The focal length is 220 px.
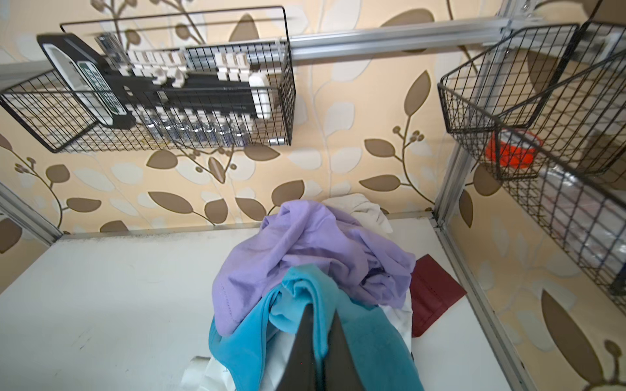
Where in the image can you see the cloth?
(304, 294)

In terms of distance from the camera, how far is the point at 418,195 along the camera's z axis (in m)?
0.612

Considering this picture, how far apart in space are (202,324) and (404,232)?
50.6cm

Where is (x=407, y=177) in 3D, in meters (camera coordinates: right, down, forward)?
(0.227, -0.032, 0.576)

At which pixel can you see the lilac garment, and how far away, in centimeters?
[304, 244], 34.6 centimeters

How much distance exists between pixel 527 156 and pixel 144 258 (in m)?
0.817

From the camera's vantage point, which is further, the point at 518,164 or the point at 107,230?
the point at 107,230

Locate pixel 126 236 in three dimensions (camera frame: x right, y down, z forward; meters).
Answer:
(-0.581, 0.129, 0.657)

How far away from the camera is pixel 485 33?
0.367m

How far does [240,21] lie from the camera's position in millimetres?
376

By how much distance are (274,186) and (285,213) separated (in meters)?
0.234

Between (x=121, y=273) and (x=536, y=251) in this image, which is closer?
(x=536, y=251)

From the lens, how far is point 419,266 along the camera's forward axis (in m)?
0.496

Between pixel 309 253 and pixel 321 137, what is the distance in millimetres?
267

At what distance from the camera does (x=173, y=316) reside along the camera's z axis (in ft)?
1.547

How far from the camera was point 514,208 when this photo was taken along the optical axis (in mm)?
400

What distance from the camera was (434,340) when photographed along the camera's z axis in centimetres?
39.7

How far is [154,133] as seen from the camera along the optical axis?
1.157ft

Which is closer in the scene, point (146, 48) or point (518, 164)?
point (518, 164)
